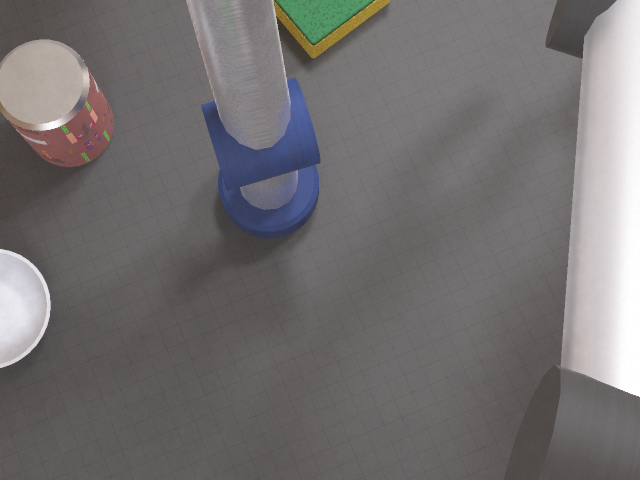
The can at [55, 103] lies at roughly 82 cm from the camera.
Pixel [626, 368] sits 44 cm from the camera.
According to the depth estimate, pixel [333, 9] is 91 cm from the camera.
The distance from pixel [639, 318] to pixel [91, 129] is 54 cm.
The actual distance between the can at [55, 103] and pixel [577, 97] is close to 44 cm.
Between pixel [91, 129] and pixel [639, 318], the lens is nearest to pixel [639, 318].
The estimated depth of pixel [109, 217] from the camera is 91 cm.
